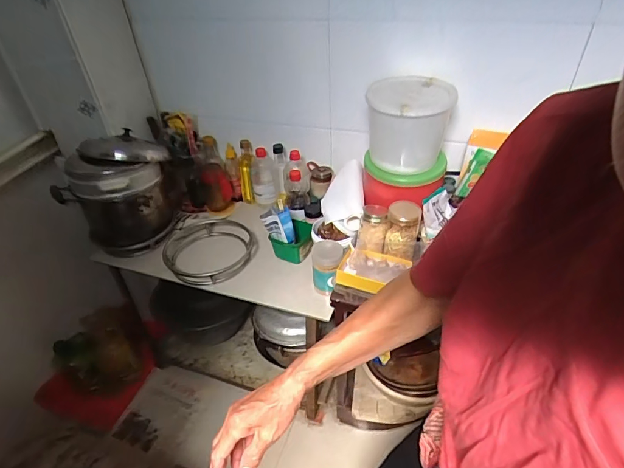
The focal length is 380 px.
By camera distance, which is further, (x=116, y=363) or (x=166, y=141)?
(x=116, y=363)

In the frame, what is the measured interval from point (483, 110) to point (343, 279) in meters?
0.537

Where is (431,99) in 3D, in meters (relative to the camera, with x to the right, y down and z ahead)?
(0.264, -0.296, 0.848)

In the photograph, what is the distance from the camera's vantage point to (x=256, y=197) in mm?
1295

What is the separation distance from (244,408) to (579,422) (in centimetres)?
33.9

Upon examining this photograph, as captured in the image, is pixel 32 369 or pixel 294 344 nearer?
pixel 294 344

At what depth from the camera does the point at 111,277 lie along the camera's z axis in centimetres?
148.5

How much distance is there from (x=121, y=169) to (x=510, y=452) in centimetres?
104.9

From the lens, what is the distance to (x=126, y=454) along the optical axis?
1.288m

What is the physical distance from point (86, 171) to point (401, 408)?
118.1 centimetres

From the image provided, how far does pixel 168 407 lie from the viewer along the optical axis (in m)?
1.416

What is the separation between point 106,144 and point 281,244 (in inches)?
21.49

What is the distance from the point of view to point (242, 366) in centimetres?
144.1

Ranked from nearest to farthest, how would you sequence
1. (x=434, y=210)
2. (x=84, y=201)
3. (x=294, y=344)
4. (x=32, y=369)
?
(x=434, y=210) → (x=84, y=201) → (x=294, y=344) → (x=32, y=369)

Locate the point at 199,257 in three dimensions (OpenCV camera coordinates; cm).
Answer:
(-36.7, 7.6, 124.8)

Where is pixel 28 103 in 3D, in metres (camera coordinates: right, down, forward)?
(-0.837, -0.386, 1.136)

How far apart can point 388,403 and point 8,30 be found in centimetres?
153.6

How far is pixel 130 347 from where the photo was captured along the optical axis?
1.475 meters

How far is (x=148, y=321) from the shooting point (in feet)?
5.418

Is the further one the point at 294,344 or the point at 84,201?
the point at 294,344

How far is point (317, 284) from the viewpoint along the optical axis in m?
1.024

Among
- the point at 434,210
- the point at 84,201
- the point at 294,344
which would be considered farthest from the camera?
the point at 294,344

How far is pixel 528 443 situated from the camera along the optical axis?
9.42 inches
